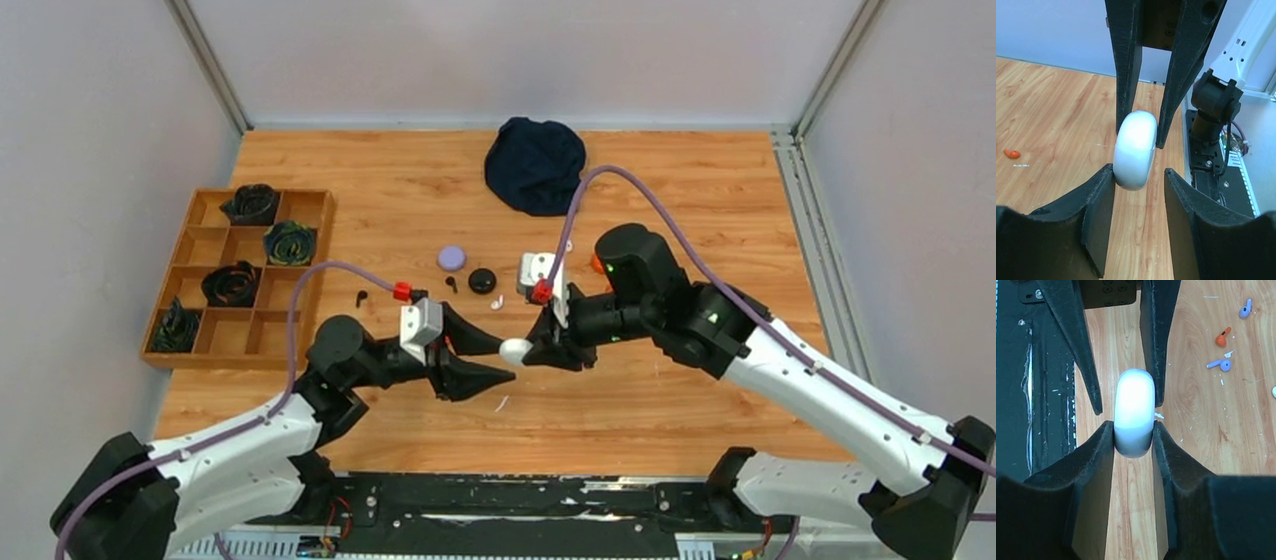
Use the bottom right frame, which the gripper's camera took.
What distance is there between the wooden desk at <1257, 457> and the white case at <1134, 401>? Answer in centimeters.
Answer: 29.1 centimeters
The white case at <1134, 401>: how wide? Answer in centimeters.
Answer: 1.9 centimeters
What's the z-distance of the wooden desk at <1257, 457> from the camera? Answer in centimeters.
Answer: 36.0 centimeters
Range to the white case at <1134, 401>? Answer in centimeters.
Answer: 12.9 centimeters
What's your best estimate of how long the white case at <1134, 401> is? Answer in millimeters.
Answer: 46 millimeters
